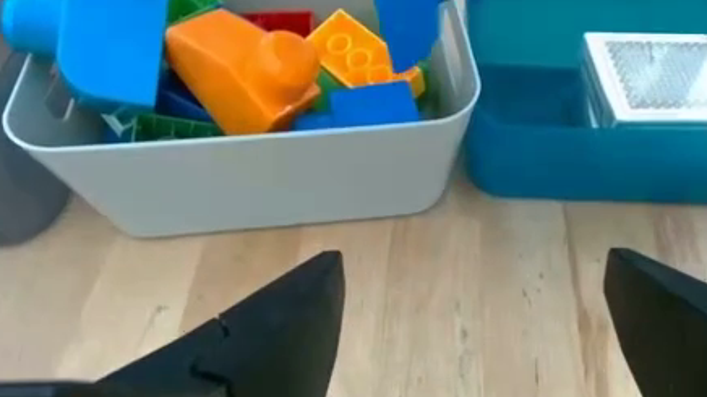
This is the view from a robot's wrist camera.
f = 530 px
With x increasing rightward, is the step dx from the image centre to the white picture card at (x=680, y=76) positive?
=> yes
If one sentence says the white picture card at (x=680, y=76) is not left of centre and another says the white picture card at (x=680, y=76) is not right of centre, which sentence is correct, the second or the first?
=> the first
